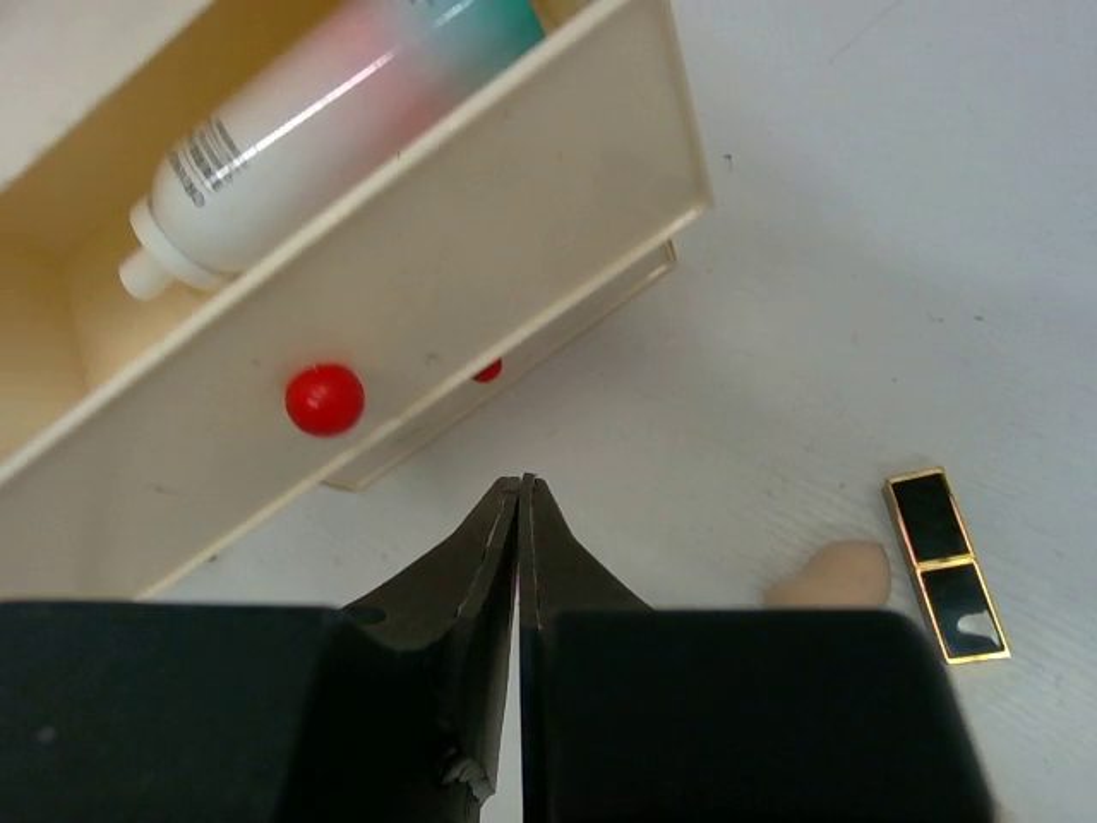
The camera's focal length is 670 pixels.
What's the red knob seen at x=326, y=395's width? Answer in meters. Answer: Around 0.019 meters.
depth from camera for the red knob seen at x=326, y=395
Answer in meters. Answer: Around 0.162 meters.
